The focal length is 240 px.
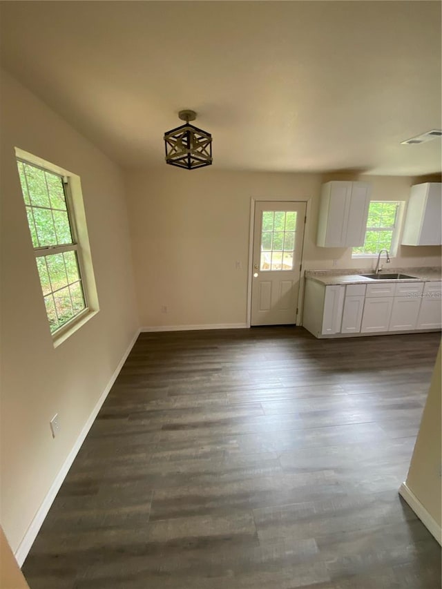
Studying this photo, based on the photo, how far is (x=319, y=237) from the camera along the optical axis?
369 centimetres

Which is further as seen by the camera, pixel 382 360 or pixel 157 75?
pixel 382 360

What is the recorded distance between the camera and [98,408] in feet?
7.14

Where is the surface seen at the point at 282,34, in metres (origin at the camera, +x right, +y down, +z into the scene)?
(0.26, -1.10, 1.00)

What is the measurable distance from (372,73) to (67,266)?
2.39m

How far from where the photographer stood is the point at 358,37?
102 centimetres

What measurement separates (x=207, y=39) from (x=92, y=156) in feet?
5.68

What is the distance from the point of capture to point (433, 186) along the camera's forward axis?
349 centimetres

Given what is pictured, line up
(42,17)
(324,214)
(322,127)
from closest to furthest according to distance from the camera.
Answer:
(42,17) < (322,127) < (324,214)

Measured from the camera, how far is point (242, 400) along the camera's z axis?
90.8 inches

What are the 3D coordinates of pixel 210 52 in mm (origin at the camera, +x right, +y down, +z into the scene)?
(-50, -1132, 1105)

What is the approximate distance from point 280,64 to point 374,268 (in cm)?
370

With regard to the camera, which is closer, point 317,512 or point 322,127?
point 317,512

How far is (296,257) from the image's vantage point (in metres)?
3.84

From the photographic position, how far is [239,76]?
4.19 ft

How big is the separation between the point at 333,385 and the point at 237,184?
2924 millimetres

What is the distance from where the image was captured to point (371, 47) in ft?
3.52

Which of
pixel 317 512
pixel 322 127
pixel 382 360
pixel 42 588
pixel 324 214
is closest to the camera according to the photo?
pixel 42 588

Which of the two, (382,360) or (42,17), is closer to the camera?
(42,17)

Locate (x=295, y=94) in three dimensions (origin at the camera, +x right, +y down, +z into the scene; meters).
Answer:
(0.46, -1.23, 1.45)

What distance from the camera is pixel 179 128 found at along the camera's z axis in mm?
1549

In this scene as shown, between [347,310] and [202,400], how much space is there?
2.49 m

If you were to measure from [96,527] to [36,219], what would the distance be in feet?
6.30
